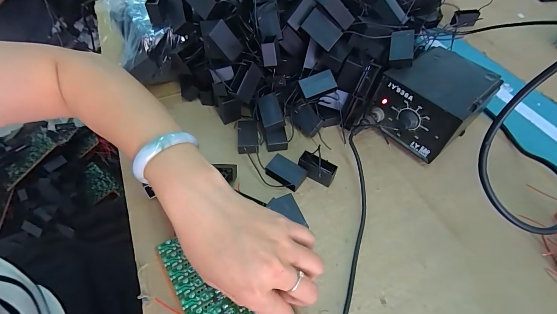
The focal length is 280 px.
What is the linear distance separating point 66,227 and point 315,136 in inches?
27.90

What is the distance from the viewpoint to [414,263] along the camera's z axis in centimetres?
30.8

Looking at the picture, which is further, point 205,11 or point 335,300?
point 205,11

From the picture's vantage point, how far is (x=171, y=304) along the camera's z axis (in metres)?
0.28

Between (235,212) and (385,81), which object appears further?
(385,81)

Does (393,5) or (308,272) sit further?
(393,5)

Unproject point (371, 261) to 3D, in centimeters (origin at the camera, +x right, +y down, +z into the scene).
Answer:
(10.4, 11.6, 30.8)

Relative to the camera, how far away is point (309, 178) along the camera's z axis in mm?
369

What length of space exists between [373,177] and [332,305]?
0.17m

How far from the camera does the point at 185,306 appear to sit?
0.879ft

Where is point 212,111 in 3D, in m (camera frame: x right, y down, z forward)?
(-0.105, -0.072, 0.441)

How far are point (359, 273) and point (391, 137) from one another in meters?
0.20

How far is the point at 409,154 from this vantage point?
0.40 metres

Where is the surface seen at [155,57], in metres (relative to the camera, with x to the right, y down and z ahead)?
(-0.185, -0.149, 0.414)

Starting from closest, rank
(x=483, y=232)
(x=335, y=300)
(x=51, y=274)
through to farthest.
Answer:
1. (x=335, y=300)
2. (x=483, y=232)
3. (x=51, y=274)

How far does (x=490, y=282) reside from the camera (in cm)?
29.5

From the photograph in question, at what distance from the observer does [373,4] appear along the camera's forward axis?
392 mm

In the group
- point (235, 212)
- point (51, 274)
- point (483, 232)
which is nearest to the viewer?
point (235, 212)

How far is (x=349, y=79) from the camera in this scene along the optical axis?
15.41 inches

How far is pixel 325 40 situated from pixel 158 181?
265 mm

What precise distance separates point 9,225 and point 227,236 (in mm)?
837

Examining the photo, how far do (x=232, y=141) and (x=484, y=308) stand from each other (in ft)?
1.16

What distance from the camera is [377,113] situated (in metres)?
0.39
